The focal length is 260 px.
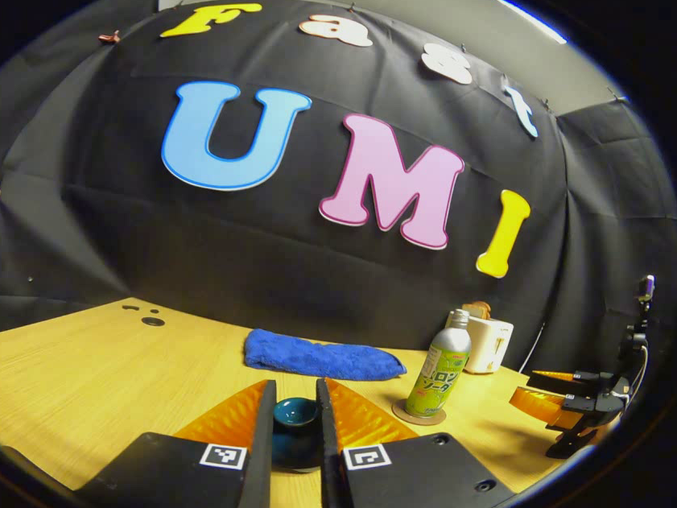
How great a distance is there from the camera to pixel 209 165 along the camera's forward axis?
0.490 metres

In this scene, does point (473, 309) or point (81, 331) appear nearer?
point (81, 331)

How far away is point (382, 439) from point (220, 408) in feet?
0.245

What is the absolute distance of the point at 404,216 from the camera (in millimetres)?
616

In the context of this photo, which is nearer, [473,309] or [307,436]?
[307,436]

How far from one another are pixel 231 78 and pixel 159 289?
25.70 inches

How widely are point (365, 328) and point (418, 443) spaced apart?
1.957 feet

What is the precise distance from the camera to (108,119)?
375mm

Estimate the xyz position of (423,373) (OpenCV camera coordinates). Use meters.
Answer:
(0.125, 0.185, 0.312)

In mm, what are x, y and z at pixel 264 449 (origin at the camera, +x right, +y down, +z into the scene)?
(-23, 78, 63)

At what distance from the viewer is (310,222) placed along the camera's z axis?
0.571 meters

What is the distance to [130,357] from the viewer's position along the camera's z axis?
257 millimetres

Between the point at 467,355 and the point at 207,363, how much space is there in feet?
1.290

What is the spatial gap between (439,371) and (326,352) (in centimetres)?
25.8

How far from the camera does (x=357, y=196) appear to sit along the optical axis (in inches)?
22.96

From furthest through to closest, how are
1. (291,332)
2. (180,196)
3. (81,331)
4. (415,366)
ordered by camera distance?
(291,332) → (415,366) → (180,196) → (81,331)

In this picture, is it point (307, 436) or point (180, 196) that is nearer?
point (307, 436)

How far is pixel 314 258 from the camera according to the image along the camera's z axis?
585 millimetres

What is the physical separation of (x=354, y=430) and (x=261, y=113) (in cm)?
65.6

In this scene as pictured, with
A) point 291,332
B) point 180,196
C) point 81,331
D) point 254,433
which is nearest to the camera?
point 254,433

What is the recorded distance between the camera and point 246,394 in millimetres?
111

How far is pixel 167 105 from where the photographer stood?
0.431m

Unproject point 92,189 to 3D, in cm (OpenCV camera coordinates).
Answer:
(-59.5, -20.1, 40.0)
